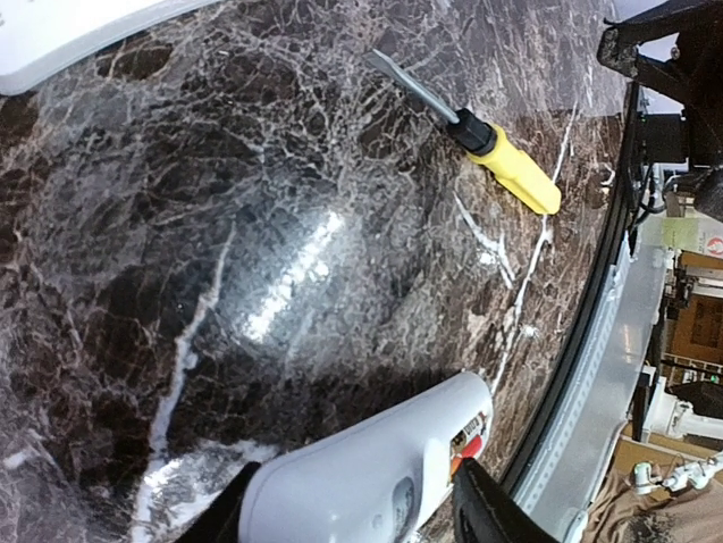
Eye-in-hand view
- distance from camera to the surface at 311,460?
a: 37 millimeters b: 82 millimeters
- b: 82 millimeters
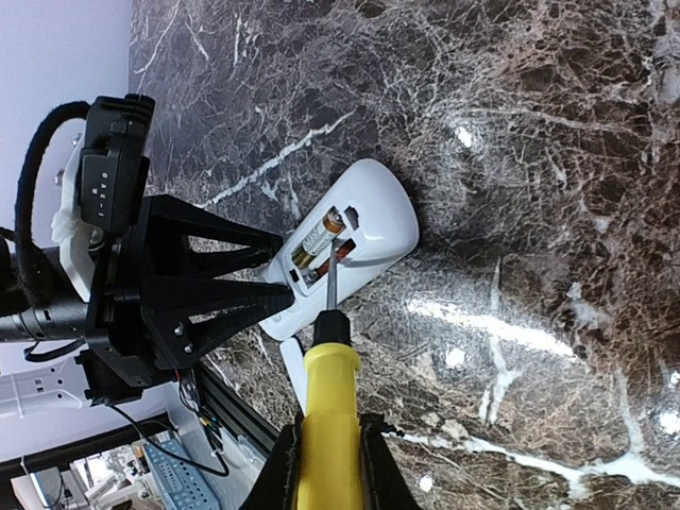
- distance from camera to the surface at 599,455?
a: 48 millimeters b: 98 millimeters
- b: 98 millimeters
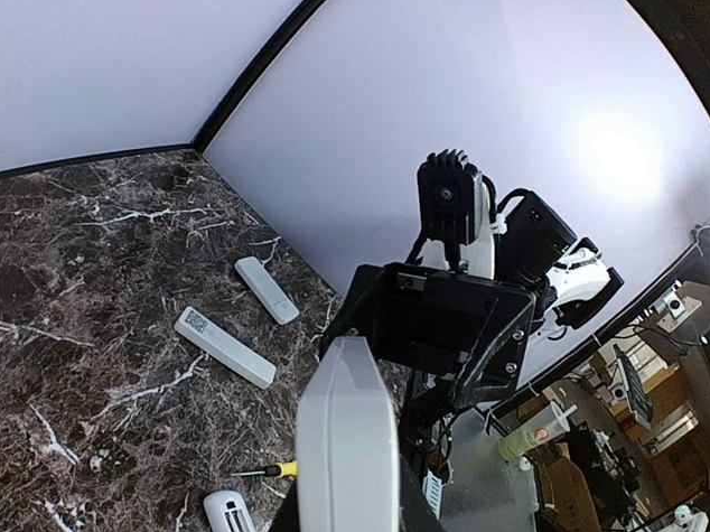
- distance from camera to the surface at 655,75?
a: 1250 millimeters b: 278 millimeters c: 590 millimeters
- c: 590 millimeters
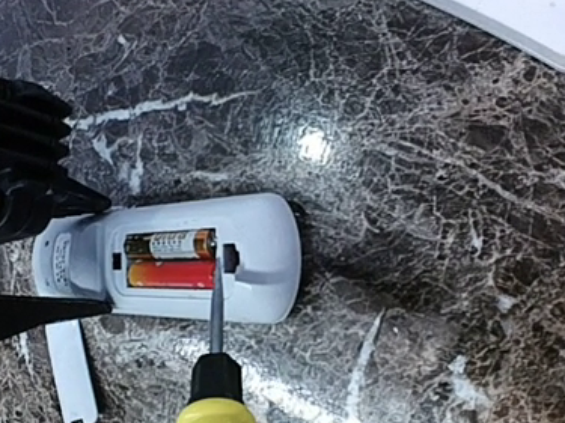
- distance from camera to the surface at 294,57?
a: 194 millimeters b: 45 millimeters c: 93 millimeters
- a: 194 millimeters
